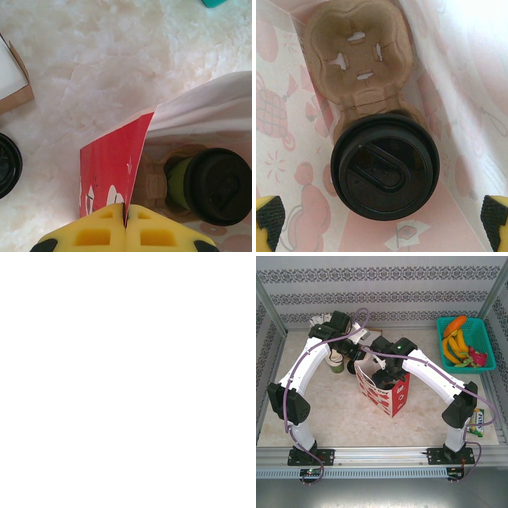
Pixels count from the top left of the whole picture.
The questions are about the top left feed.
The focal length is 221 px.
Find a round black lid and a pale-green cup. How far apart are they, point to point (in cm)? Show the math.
Round black lid: pixel (218, 186), depth: about 23.8 cm
Pale-green cup: pixel (176, 181), depth: about 28.1 cm
Difference across the image: about 3.6 cm
Depth difference = 28.1 - 23.8 = 4.3 cm
Distance = sqrt(difference across the image^2 + depth difference^2) = sqrt(3.6^2 + 4.3^2) = 5.6 cm
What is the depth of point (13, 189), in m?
0.294
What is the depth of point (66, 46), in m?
0.340
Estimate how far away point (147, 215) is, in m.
0.081
